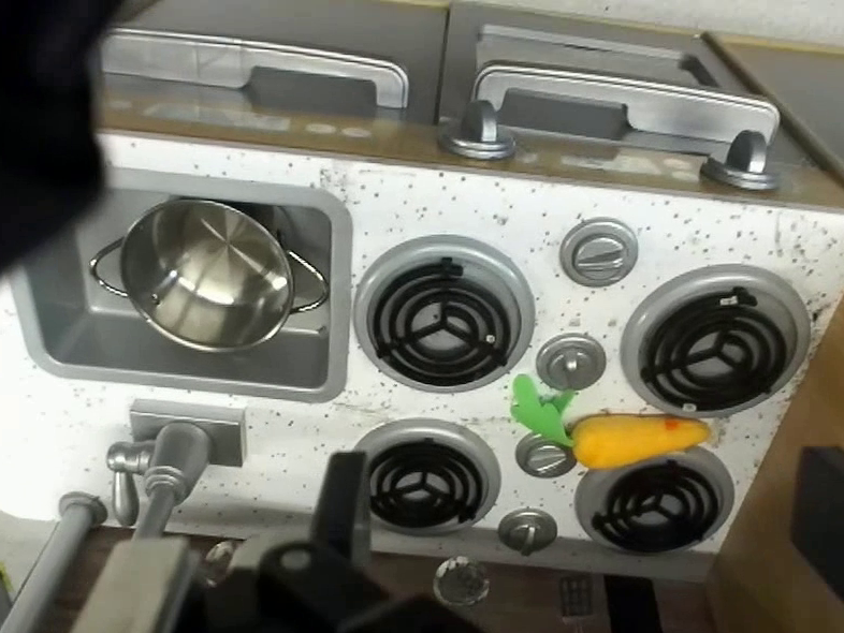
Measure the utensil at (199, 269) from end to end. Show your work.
Actual size ≈ 12.5 cm
Endpoints: (137, 220), (277, 331)
Size in the image = sqrt((277 - 137)^2 + (331 - 220)^2) = 179 px
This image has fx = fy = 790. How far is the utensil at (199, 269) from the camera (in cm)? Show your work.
Depth = focal length * actual size / size in the image = 790 * 12.5 / 179 = 55.2 cm
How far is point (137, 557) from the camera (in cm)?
11.3
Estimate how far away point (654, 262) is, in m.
0.55
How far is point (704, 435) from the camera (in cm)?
63.4
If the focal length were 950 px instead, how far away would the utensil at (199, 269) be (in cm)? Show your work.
Depth = focal length * actual size / size in the image = 950 * 12.5 / 179 = 66.3 cm
